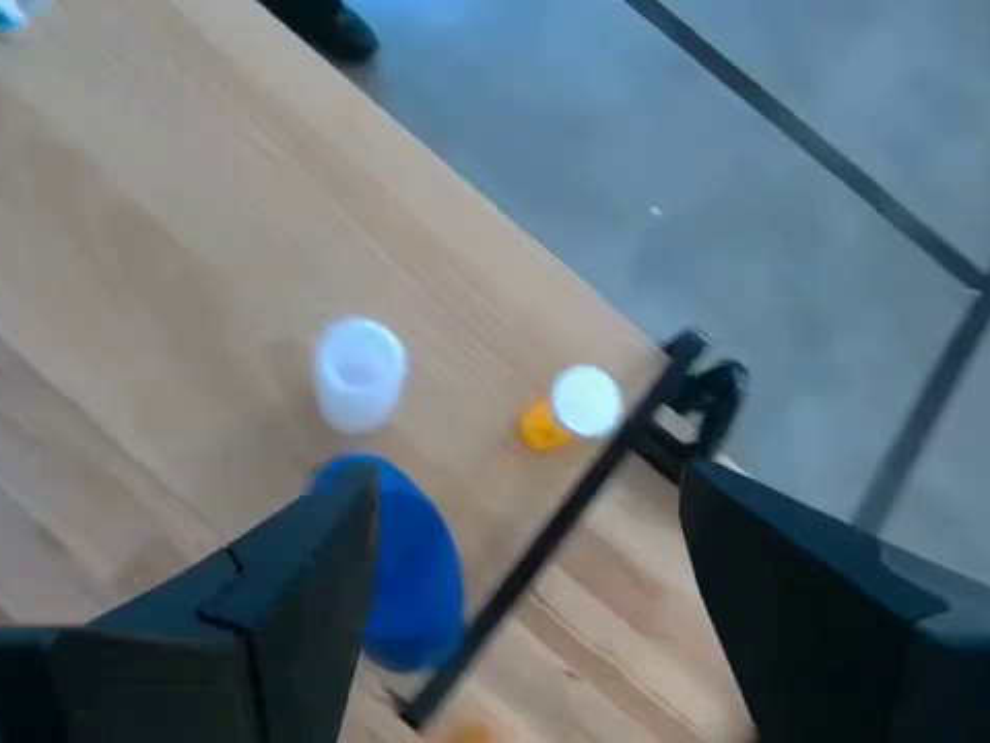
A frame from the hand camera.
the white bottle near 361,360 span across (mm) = 32
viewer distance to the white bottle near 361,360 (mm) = 235
